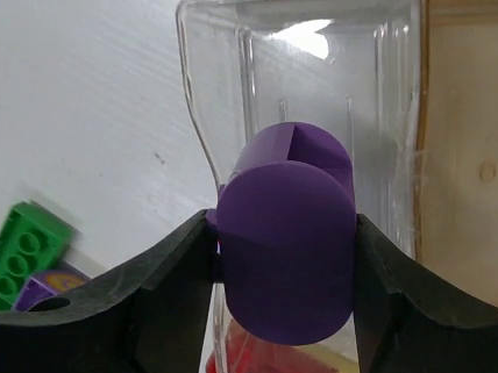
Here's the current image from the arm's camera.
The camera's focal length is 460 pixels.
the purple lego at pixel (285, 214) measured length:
6.9 cm.
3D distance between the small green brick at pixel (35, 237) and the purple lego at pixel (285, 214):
18.1 cm.
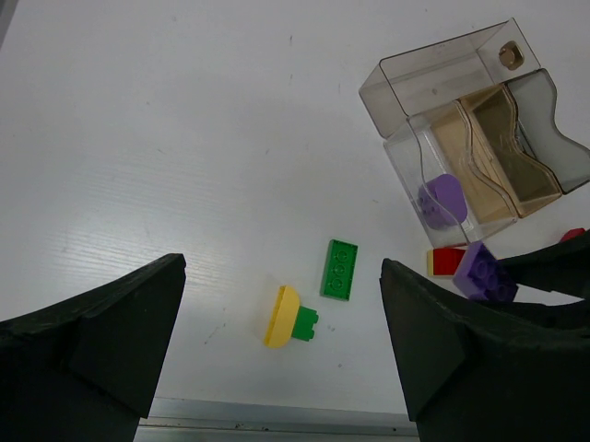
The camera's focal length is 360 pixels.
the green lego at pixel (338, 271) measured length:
6.3 cm.
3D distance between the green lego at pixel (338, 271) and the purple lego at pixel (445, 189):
16.1 cm.
